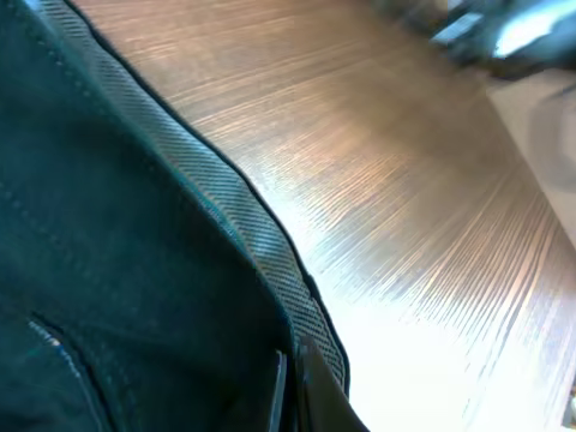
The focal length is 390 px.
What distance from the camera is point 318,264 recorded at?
1.168 feet

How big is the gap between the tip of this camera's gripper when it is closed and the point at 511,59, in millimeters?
130

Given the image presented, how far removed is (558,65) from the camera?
0.151 m

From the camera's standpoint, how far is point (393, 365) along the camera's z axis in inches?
14.69

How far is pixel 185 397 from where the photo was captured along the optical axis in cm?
26.6

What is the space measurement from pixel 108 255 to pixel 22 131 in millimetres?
94

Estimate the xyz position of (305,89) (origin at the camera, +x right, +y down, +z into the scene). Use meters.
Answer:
(0.018, -0.132, 0.407)

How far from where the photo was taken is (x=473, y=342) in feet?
1.472

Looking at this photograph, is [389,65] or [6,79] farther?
[389,65]

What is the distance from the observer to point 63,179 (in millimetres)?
252

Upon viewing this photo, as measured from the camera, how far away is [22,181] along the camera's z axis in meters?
0.242

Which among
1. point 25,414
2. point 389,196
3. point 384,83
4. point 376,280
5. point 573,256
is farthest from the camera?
point 573,256

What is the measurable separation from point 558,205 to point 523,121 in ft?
0.522

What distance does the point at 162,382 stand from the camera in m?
0.262

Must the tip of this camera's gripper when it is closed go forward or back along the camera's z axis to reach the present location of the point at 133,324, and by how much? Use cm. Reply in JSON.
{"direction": "forward", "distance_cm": 16.4}

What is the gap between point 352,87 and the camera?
0.450m

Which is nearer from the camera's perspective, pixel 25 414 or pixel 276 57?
pixel 25 414

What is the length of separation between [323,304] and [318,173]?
0.416 ft

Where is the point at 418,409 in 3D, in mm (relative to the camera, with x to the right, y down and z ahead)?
(128, 190, 376)

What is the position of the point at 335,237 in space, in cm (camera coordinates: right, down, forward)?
(4.6, 2.0, 37.6)

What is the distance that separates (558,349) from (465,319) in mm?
218

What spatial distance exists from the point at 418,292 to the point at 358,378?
12.3 centimetres

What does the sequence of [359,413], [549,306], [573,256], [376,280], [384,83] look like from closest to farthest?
[359,413]
[376,280]
[384,83]
[549,306]
[573,256]

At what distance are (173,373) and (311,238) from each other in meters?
0.163

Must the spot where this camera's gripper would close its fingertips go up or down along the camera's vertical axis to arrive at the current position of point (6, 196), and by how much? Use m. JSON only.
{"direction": "up", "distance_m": 0.046}

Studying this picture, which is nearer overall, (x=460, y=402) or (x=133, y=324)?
(x=133, y=324)

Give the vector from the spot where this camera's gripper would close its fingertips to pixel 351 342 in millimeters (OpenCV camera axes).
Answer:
(57, 82, 259)
